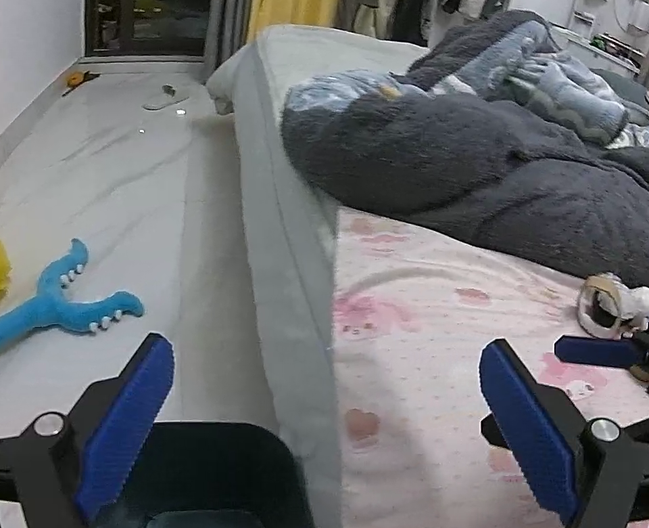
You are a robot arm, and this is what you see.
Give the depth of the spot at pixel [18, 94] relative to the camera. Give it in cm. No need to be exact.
114 centimeters

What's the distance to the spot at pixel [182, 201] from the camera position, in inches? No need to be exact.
44 inches

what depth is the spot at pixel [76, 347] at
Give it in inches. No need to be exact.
28 inches

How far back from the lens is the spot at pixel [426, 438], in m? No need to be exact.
0.24 meters

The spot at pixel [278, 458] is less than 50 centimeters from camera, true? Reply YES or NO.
YES

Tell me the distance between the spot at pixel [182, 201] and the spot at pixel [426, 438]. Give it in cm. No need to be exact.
102 centimeters

